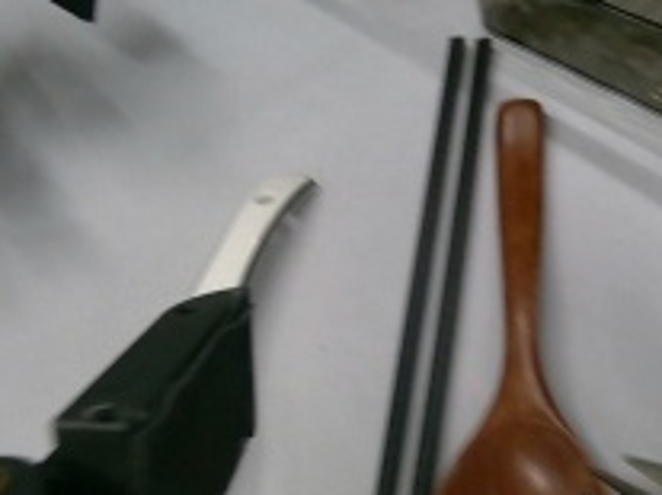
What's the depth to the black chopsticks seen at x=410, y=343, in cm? 18.6 cm.
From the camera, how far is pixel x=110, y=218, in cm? 25.9 cm.
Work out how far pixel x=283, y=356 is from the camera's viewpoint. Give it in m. 0.198 m.
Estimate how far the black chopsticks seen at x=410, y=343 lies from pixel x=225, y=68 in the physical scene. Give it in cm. 16.7 cm.
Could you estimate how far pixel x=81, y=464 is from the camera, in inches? 2.7 in.
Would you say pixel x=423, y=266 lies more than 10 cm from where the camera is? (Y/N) Y.
